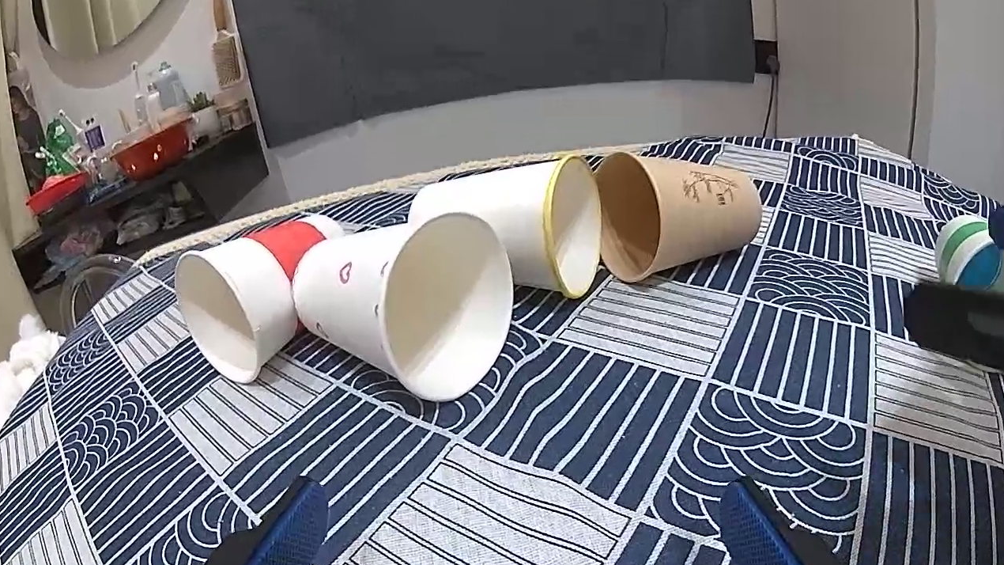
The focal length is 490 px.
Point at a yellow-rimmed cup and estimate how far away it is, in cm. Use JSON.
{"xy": [542, 209], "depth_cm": 20.9}
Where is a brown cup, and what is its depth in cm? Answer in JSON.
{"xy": [669, 213], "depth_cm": 22.3}
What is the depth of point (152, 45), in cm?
71.5
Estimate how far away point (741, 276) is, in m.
0.259
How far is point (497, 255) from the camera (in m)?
0.209
